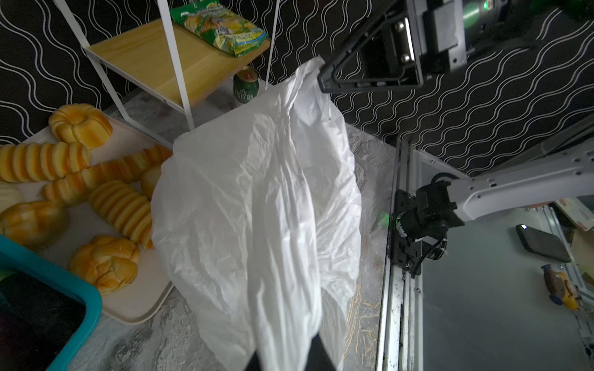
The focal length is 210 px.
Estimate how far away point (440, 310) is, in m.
0.44
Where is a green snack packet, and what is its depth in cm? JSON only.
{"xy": [221, 27], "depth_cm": 41.9}
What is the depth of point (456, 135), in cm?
61.8
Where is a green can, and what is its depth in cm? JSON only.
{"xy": [246, 85], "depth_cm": 48.6}
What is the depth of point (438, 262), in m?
0.50
